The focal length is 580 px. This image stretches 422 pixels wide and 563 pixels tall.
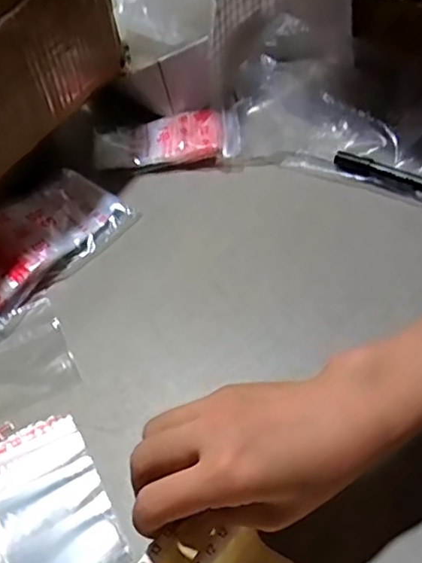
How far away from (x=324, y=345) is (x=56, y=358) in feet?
0.675

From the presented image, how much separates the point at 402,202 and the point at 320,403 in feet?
0.893

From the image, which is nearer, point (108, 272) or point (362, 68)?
point (108, 272)

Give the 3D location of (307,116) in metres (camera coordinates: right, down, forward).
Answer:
(0.093, -0.159, 0.564)

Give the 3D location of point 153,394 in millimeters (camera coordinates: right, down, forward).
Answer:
(-42, 83, 423)

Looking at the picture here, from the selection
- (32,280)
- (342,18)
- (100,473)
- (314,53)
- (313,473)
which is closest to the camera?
(313,473)

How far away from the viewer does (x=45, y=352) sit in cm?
45.2

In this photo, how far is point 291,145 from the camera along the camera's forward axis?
556 millimetres

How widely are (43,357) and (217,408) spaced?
0.668 feet

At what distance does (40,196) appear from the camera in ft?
1.735

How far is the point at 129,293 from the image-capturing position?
483 mm

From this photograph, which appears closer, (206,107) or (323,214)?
(323,214)

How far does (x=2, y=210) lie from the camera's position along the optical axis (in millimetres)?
512

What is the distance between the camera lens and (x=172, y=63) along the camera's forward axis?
54.9cm

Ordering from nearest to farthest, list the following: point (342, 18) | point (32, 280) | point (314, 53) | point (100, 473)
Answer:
point (100, 473)
point (32, 280)
point (342, 18)
point (314, 53)

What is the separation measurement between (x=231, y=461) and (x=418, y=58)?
39.8 cm

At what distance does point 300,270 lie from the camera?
47.7 centimetres

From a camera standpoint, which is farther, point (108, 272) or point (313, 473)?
point (108, 272)

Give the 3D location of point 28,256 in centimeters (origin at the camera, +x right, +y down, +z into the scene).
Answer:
(-15.0, -2.0, 48.4)

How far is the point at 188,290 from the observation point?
47.6 cm

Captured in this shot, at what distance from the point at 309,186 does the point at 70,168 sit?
0.753 feet

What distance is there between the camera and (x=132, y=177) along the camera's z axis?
0.573m

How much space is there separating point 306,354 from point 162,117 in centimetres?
30.4
